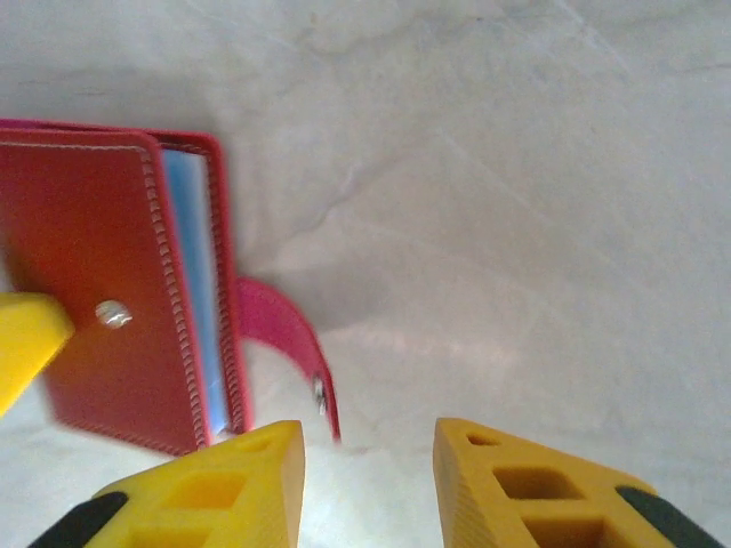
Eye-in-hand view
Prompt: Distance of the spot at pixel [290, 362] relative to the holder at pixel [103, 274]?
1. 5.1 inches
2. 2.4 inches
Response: 2

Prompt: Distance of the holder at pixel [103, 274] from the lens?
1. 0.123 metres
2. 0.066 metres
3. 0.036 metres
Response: 1

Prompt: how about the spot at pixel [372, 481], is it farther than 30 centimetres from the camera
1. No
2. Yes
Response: 1

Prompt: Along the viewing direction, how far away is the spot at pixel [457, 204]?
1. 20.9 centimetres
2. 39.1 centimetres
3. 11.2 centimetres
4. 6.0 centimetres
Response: 3

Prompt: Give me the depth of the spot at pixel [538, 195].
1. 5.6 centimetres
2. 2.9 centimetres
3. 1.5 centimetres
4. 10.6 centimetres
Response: 4

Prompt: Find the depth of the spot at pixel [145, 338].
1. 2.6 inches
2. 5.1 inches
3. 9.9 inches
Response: 2

